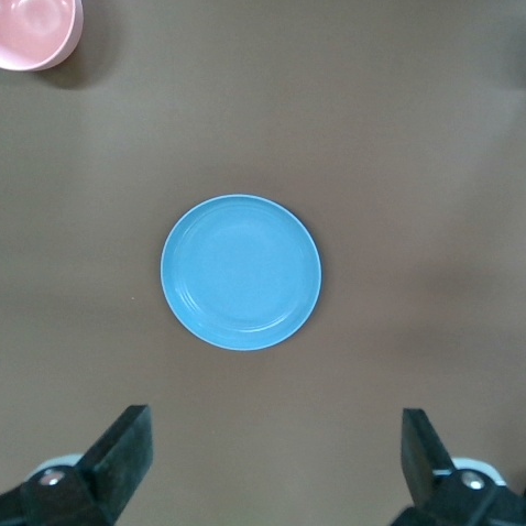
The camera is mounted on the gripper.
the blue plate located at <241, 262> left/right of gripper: left
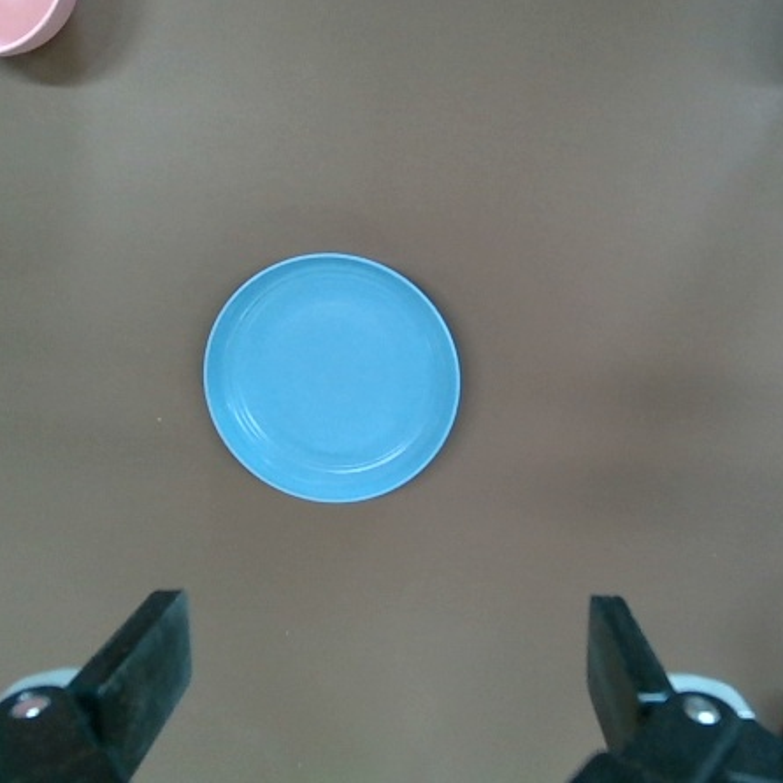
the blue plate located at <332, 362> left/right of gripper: left
